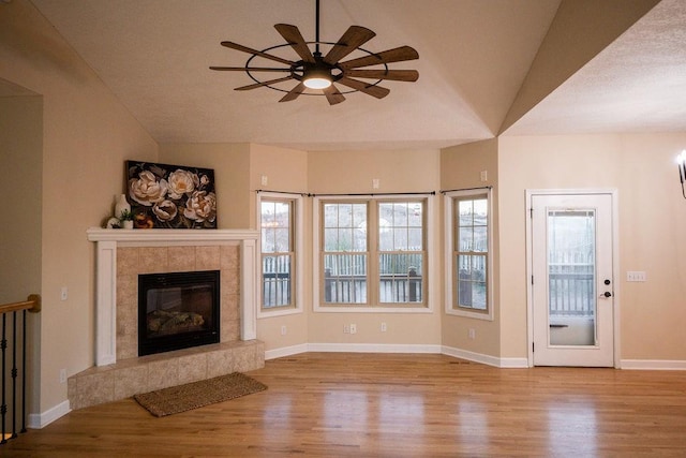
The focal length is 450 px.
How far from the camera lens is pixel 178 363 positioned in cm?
471

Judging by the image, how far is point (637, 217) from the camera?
17.0 ft

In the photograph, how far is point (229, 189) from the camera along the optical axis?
5.59m

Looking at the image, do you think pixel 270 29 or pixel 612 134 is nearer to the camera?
pixel 270 29

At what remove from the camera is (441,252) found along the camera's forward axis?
19.6 ft

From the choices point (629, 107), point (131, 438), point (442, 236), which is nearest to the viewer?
point (131, 438)

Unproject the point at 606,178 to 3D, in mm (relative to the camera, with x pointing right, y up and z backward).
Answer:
(3081, 590, -5223)

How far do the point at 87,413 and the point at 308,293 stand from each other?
2899mm

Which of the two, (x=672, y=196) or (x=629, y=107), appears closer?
(x=629, y=107)

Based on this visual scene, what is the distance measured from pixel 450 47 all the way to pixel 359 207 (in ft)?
8.78

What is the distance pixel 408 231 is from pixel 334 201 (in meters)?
1.11

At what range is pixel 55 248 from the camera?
386 centimetres

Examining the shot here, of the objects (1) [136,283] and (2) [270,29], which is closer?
(2) [270,29]

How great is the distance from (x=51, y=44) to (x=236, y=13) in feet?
5.38

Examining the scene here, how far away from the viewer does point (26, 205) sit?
12.1ft

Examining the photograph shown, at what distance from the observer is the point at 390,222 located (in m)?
6.19

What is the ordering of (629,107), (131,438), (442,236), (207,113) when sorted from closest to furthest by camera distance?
1. (131,438)
2. (629,107)
3. (207,113)
4. (442,236)

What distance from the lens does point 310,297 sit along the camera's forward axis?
6.13 meters

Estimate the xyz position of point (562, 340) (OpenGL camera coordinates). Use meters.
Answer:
(2.60, -1.32, -5.30)

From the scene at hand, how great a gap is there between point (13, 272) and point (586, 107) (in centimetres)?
529

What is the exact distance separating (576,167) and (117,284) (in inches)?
208

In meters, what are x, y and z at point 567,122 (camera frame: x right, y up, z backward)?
(2.38, 1.13, -4.73)

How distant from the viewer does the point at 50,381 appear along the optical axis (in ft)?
12.6
